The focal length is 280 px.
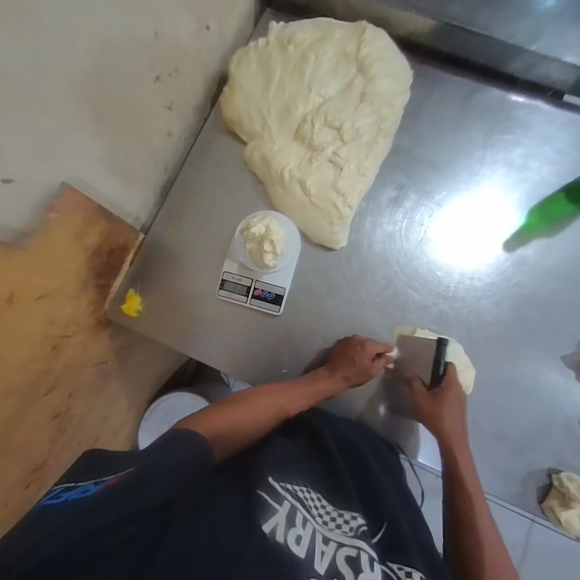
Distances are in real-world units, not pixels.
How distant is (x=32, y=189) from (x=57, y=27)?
0.22m

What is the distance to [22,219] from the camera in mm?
419

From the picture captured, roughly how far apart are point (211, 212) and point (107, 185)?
0.692 feet

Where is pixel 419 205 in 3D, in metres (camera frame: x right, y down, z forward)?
(0.299, -0.196, 0.644)

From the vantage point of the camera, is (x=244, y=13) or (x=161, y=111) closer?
(x=161, y=111)

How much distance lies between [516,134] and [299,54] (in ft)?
1.83

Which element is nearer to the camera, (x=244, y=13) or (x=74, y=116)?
(x=74, y=116)

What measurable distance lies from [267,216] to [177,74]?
363 millimetres

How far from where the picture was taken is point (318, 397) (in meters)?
0.45

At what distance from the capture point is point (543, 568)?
1.28m

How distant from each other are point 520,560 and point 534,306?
162.1 centimetres

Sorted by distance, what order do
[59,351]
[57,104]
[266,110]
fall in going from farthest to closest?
[266,110]
[59,351]
[57,104]

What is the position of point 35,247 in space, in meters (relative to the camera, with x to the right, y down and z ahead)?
(-0.383, -0.063, 0.418)

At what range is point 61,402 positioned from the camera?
24.24 inches

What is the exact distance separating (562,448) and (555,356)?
0.18 meters

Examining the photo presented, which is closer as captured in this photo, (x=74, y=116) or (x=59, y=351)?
(x=74, y=116)

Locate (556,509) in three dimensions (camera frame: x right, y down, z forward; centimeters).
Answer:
(48.2, 39.8, 50.4)

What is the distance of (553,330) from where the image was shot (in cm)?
58.0

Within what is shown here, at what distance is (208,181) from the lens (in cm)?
66.3

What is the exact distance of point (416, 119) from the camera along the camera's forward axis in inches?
26.59

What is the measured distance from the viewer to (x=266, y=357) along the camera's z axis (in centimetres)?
60.3

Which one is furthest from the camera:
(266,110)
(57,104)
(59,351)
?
(266,110)

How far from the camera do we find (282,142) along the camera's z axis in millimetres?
618
